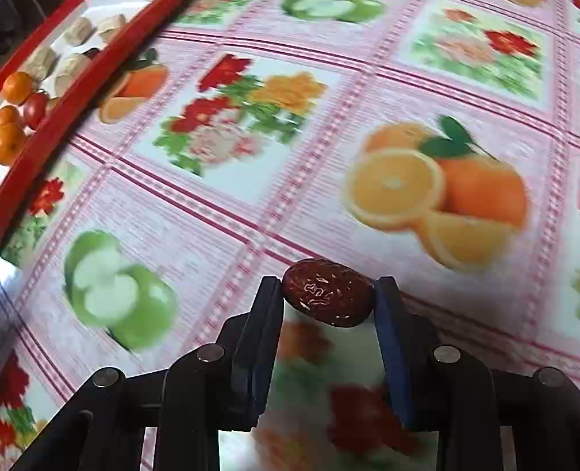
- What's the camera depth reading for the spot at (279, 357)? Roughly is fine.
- 14 cm.
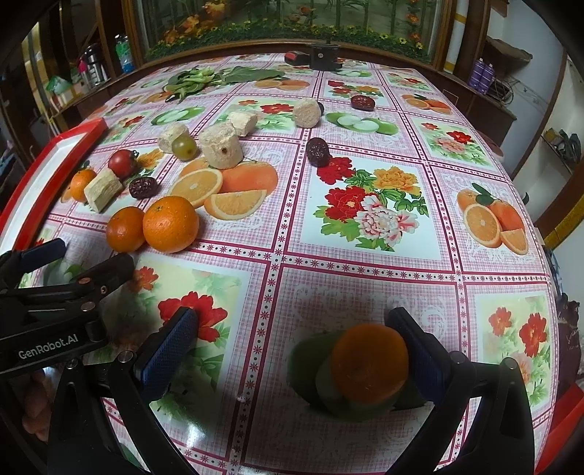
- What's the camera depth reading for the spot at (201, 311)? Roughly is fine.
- 11 cm.
